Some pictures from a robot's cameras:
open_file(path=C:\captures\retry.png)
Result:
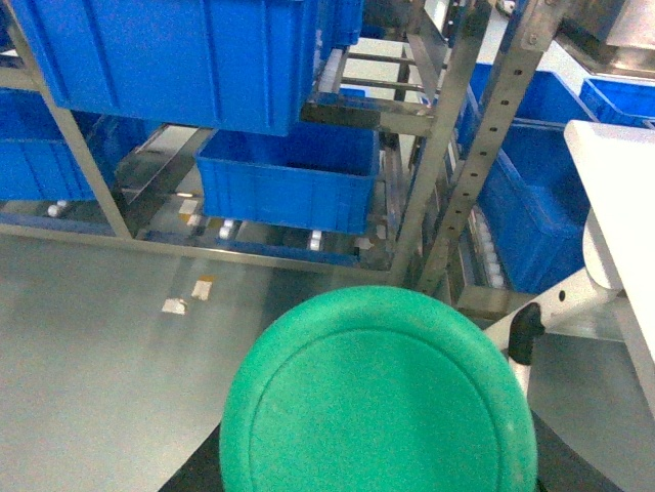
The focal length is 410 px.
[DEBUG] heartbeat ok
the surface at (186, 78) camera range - 19 in.
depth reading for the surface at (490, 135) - 29 in.
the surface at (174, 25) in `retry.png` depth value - 18 in.
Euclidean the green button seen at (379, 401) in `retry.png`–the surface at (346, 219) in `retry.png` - 38 in.
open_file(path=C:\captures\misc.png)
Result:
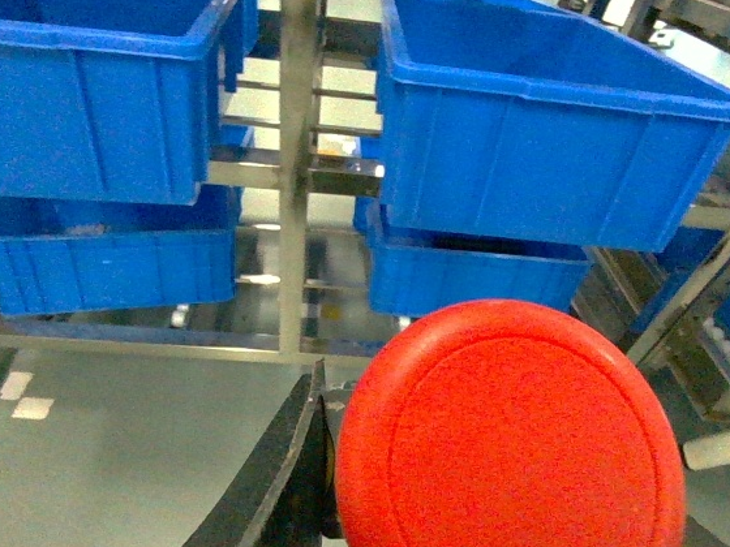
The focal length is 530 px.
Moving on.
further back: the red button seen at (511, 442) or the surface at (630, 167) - The surface at (630, 167).
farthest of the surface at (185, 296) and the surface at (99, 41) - The surface at (185, 296).
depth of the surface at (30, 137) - 19 in.
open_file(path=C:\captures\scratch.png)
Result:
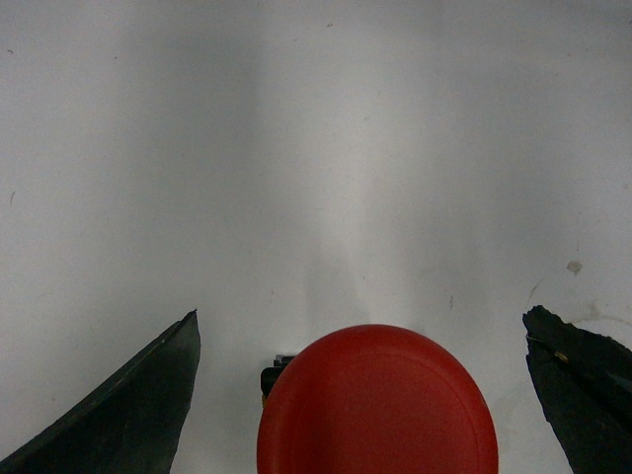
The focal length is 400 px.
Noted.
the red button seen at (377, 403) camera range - 3 in.
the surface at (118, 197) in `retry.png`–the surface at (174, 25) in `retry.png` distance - 22 in.
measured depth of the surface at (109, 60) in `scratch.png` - 6 in.
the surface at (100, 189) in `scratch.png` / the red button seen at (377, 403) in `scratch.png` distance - 5 in.
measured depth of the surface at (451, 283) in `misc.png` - 40 in.
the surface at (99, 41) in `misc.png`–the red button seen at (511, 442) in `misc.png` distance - 19 in.
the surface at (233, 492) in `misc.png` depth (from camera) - 3 in.
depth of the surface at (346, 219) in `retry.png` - 40 in.
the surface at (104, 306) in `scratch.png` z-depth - 5 in.
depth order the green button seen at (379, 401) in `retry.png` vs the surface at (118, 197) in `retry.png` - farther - The surface at (118, 197) in `retry.png`.
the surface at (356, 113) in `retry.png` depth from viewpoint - 26 in.
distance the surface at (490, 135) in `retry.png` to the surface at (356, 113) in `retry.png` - 10 in.
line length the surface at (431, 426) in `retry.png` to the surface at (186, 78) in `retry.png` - 21 in.
